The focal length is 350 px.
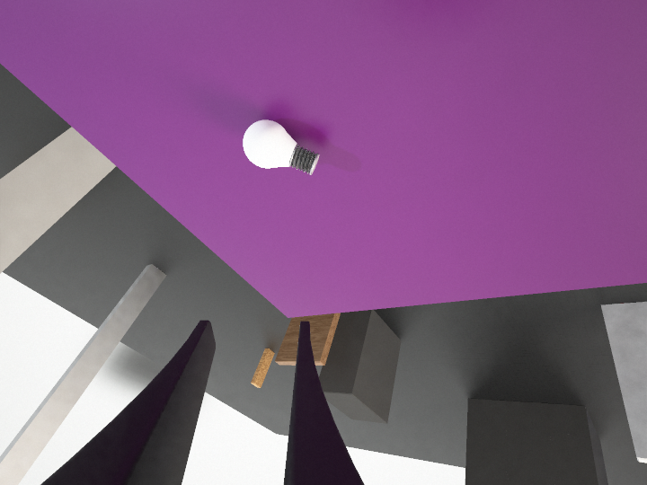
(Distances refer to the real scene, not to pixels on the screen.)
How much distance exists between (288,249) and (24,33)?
265 mm

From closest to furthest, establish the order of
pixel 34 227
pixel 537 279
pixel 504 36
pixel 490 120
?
1. pixel 504 36
2. pixel 490 120
3. pixel 537 279
4. pixel 34 227

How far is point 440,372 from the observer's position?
235.6 cm

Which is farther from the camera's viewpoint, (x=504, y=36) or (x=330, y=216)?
(x=330, y=216)

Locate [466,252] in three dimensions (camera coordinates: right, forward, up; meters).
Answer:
(0.119, 0.294, -0.009)

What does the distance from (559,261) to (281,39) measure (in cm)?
25.5

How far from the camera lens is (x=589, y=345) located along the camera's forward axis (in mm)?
1685

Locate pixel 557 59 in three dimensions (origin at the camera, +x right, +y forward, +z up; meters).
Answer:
(0.117, 0.177, 0.091)

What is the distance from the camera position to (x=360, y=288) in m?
0.380

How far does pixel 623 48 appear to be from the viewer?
0.544 ft

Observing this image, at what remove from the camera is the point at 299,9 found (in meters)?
0.194

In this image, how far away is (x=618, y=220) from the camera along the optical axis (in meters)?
0.232

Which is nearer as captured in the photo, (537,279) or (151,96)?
(151,96)

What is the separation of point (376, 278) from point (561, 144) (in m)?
0.198

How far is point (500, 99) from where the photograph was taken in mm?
198

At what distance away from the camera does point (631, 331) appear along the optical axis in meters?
1.337

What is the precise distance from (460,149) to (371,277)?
0.167 metres

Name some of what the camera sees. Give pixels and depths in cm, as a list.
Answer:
- bulb [276,148]: 23.6 cm
